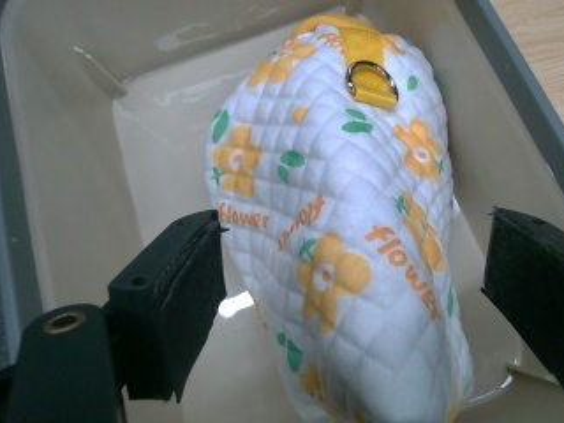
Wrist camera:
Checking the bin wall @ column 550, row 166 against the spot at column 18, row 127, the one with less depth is the bin wall @ column 550, row 166.
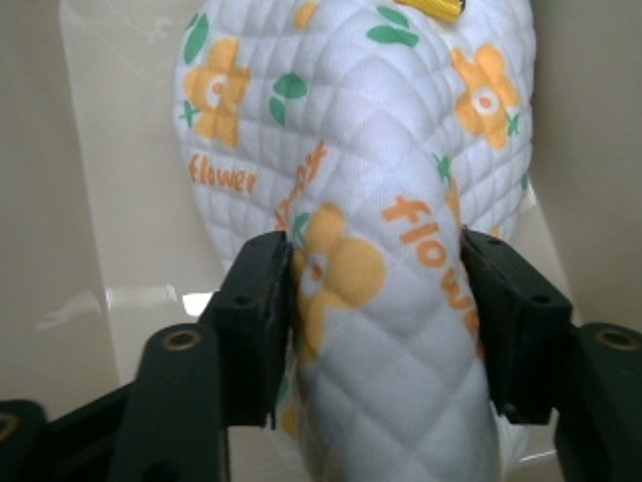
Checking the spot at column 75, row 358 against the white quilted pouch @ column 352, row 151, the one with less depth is the white quilted pouch @ column 352, row 151.
